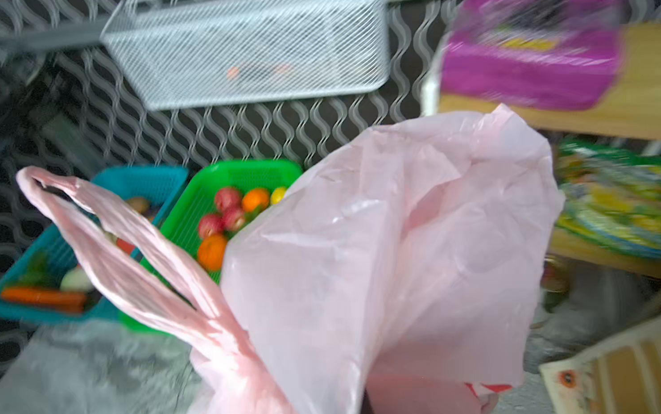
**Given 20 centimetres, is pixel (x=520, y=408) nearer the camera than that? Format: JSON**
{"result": false}

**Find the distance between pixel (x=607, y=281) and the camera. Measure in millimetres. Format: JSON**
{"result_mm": 483}

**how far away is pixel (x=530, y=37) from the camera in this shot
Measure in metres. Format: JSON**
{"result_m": 0.250}

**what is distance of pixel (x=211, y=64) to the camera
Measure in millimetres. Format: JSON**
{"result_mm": 427}

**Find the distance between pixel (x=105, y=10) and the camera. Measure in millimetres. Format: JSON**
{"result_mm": 536}

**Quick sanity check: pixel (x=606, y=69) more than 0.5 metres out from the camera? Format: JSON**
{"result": false}

